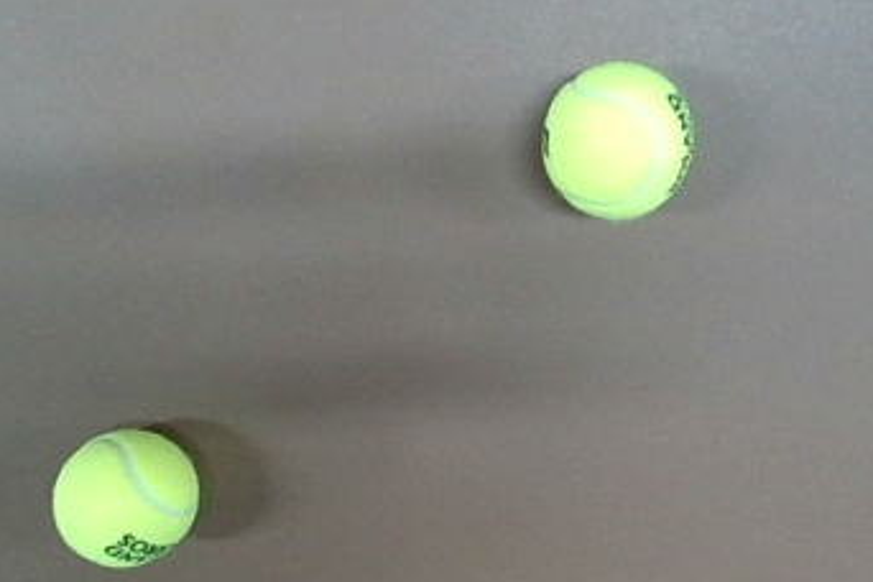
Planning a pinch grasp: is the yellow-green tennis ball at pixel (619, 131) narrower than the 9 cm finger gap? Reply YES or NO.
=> YES.
